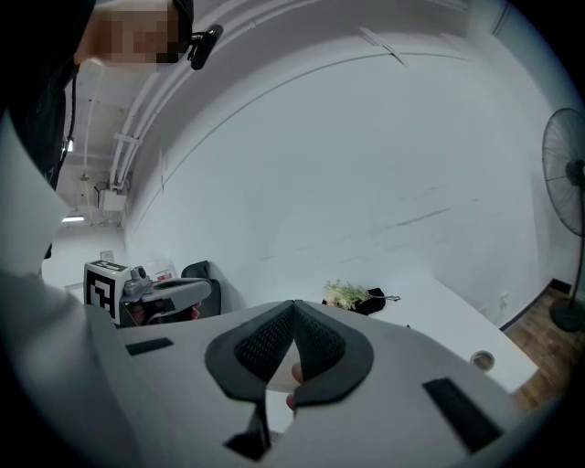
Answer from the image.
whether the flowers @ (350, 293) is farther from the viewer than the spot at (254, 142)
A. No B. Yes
A

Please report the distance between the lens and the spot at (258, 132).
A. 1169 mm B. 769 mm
B

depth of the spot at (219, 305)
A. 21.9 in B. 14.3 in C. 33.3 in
C

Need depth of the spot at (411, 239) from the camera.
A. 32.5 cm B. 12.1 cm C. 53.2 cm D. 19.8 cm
C

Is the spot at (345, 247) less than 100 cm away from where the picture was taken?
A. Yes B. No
A

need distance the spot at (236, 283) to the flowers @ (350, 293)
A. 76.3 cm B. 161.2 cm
A

